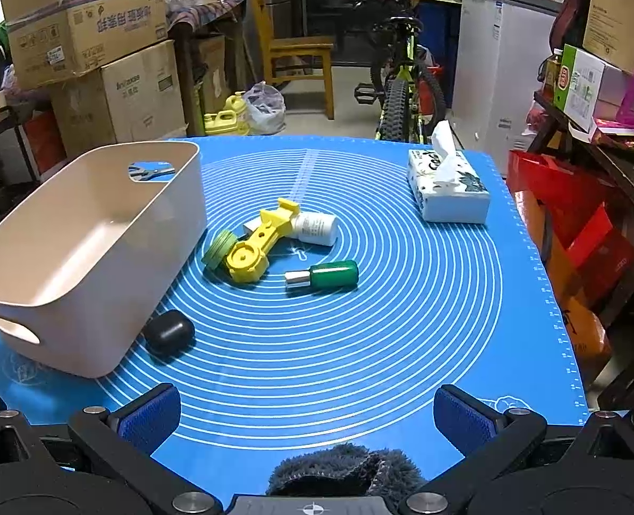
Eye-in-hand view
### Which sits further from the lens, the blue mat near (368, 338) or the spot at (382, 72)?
The spot at (382, 72) is the more distant one.

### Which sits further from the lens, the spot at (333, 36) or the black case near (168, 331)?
The spot at (333, 36) is the more distant one.

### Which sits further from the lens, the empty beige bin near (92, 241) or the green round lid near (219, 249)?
The empty beige bin is the more distant one.

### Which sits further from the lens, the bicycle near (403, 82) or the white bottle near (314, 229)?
The bicycle is the more distant one.

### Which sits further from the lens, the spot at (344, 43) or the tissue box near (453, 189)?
The spot at (344, 43) is the more distant one.

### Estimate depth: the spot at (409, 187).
Approximately 592 millimetres.

